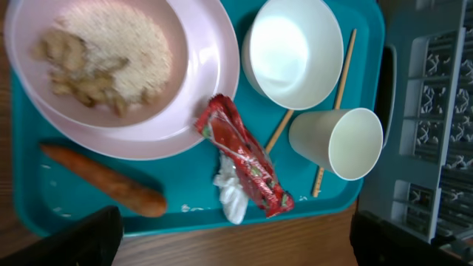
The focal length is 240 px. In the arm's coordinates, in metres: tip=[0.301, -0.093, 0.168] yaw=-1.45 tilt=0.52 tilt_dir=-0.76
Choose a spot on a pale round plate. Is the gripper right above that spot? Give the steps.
Pale round plate: pixel (161, 137)
Where the gripper would land: (172, 146)
Gap right in the picture ≈ -0.008 m
Gap up in the picture ≈ 0.007 m
Picture right, in the arm's axes = (cos(yaw), sin(yaw)) = (cos(-1.45), sin(-1.45)) = (0.121, -0.993)
Picture up, in the arm's axes = (-sin(yaw), cos(yaw)) = (0.993, 0.121)
Move = gap right × picture right + gap up × picture up = -0.008 × (0.121, -0.993) + 0.007 × (0.993, 0.121) = (0.006, 0.009) m
Goal = tip + move = (0.301, -0.093) + (0.006, 0.009) = (0.307, -0.084) m
Length of the move = √(0.006² + 0.009²) = 0.011 m
Lined up (within 0.02 m)? 0.011 < 0.02, so yes
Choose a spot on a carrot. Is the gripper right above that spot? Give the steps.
Carrot: pixel (142, 199)
Where the gripper would land: (172, 146)
Gap right in the picture ≈ -0.030 m
Gap up in the picture ≈ -0.049 m
Picture right, in the arm's axes = (cos(yaw), sin(yaw)) = (cos(-1.45), sin(-1.45)) = (0.121, -0.993)
Picture up, in the arm's axes = (-sin(yaw), cos(yaw)) = (0.993, 0.121)
Move = gap right × picture right + gap up × picture up = -0.030 × (0.121, -0.993) + (-0.049) × (0.993, 0.121) = (-0.052, 0.024) m
Goal = tip + move = (0.301, -0.093) + (-0.052, 0.024) = (0.249, -0.069) m
Length of the move = √((-0.052)² + 0.024²) = 0.057 m
Lined up (within 0.02 m)? 0.057 ≥ 0.02, so no
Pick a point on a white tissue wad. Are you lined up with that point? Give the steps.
White tissue wad: pixel (233, 198)
Where the gripper would land: (172, 146)
Gap right in the picture ≈ 0.063 m
Gap up in the picture ≈ -0.060 m
Picture right, in the arm's axes = (cos(yaw), sin(yaw)) = (cos(-1.45), sin(-1.45)) = (0.121, -0.993)
Picture up, in the arm's axes = (-sin(yaw), cos(yaw)) = (0.993, 0.121)
Move = gap right × picture right + gap up × picture up = 0.063 × (0.121, -0.993) + (-0.060) × (0.993, 0.121) = (-0.052, -0.070) m
Goal = tip + move = (0.301, -0.093) + (-0.052, -0.070) = (0.249, -0.163) m
Length of the move = √((-0.052)² + (-0.070)²) = 0.087 m
Lined up (within 0.02 m)? 0.087 ≥ 0.02, so no
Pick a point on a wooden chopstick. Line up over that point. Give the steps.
Wooden chopstick: pixel (319, 176)
Where the gripper would land: (172, 146)
Gap right in the picture ≈ 0.204 m
Gap up in the picture ≈ -0.059 m
Picture right, in the arm's axes = (cos(yaw), sin(yaw)) = (cos(-1.45), sin(-1.45)) = (0.121, -0.993)
Picture up, in the arm's axes = (-sin(yaw), cos(yaw)) = (0.993, 0.121)
Move = gap right × picture right + gap up × picture up = 0.204 × (0.121, -0.993) + (-0.059) × (0.993, 0.121) = (-0.034, -0.210) m
Goal = tip + move = (0.301, -0.093) + (-0.034, -0.210) = (0.267, -0.303) m
Length of the move = √((-0.034)² + (-0.210)²) = 0.213 m
Lined up before the move (within 0.02 m)? 0.213 ≥ 0.02, so no
